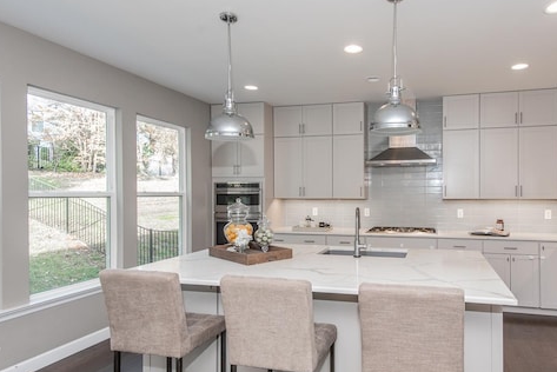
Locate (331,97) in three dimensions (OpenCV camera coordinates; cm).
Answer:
(66, -109, 509)

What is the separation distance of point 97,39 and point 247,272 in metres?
2.29

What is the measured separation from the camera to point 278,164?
564 cm

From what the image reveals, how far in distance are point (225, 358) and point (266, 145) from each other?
3327 mm

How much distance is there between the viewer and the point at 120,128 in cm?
420

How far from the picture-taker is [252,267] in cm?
263

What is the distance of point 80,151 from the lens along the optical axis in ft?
12.8

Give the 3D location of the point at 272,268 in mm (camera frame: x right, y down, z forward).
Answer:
(-33, 521, 2557)

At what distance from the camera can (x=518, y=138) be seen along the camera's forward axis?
15.2 feet

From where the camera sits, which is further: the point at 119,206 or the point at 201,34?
the point at 119,206

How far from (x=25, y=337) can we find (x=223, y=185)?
9.44ft

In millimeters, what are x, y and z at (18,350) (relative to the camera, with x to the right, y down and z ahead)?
(-1921, 1222, 3136)

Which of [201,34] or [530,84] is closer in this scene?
[201,34]

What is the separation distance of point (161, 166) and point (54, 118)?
4.54 ft

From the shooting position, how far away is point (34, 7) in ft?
9.44

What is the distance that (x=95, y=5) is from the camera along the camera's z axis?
2.80 meters

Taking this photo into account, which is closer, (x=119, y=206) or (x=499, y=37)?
(x=499, y=37)

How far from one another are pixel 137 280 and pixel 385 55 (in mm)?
2742

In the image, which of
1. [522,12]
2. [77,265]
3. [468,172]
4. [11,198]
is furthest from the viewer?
[468,172]

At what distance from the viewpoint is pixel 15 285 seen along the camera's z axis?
318 cm

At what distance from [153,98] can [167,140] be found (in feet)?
1.86

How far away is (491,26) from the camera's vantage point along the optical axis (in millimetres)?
2921

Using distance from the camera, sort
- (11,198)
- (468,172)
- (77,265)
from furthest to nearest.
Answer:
(468,172) → (77,265) → (11,198)
